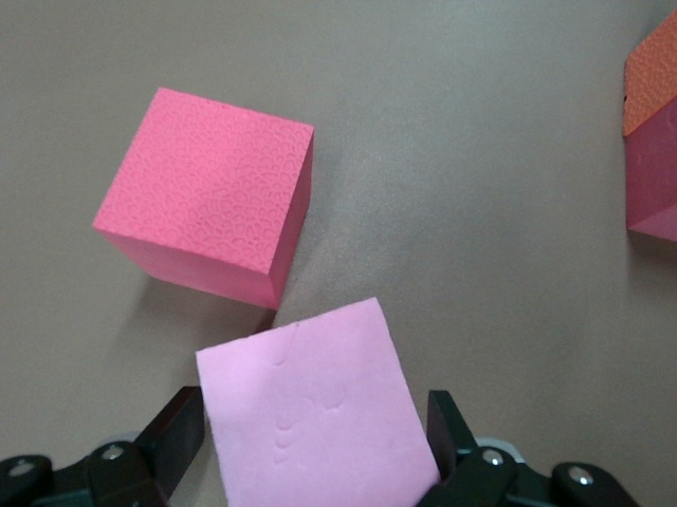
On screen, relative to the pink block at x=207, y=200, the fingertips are lower.
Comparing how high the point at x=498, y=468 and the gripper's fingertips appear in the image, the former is lower.
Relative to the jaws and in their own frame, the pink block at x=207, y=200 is 3.6 cm to the left, 8.4 cm up and 1.5 cm back.
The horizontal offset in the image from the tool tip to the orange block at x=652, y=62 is 18.6 cm to the right.
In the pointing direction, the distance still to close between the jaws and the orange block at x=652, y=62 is 8.1 cm.
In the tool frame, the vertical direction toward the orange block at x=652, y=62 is up.
